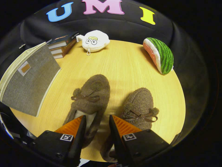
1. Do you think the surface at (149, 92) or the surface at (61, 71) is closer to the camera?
The surface at (149, 92)
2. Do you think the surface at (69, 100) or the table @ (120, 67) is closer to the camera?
The surface at (69, 100)
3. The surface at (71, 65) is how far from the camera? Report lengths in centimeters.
32.1 centimetres
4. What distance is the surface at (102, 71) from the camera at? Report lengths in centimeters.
30.4 centimetres
